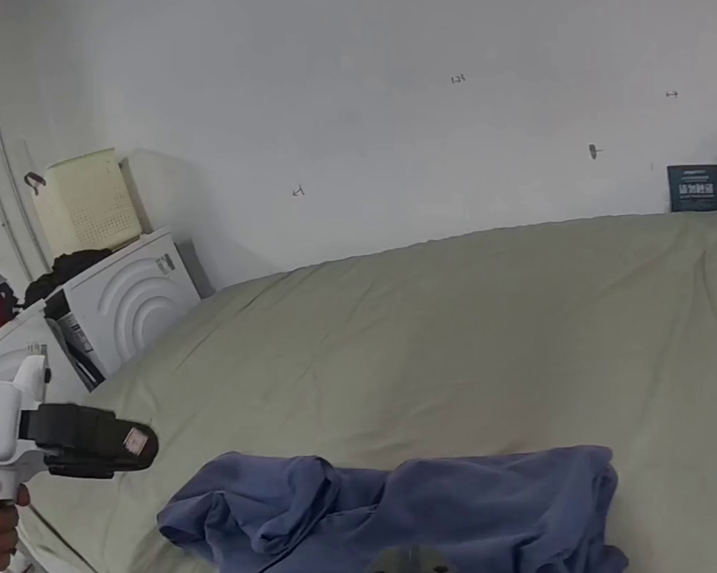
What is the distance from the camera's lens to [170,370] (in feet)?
2.927

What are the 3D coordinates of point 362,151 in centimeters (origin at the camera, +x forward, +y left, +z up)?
(127.0, -0.6, 44.5)

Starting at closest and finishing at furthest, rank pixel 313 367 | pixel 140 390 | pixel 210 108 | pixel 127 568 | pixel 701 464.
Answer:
pixel 701 464 < pixel 127 568 < pixel 313 367 < pixel 140 390 < pixel 210 108

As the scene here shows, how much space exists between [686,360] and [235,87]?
154.6 cm

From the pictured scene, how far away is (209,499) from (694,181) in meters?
1.341

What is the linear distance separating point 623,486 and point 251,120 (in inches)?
59.38

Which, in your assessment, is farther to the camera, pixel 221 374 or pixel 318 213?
pixel 318 213

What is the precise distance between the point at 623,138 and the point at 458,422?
40.14 inches

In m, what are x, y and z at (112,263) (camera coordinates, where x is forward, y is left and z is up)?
(1.307, 0.903, 0.131)

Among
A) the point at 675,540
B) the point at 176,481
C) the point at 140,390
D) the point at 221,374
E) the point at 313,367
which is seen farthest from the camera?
the point at 140,390

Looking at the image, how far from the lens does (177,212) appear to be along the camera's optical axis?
5.611 ft

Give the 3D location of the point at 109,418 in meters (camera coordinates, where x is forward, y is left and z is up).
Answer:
(0.280, 0.212, -0.097)

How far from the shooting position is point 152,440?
29.5 centimetres

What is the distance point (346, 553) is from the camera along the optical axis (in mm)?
243

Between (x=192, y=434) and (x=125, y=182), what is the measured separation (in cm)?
169.2

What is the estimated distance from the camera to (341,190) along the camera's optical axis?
1350 mm

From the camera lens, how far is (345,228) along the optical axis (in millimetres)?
1400

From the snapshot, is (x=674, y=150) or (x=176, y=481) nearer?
(x=176, y=481)

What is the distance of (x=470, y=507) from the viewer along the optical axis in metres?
0.239

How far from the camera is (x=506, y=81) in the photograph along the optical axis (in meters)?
1.011

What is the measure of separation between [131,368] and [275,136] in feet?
2.973

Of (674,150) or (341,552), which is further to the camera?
(674,150)

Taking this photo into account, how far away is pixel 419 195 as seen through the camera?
4.101 ft
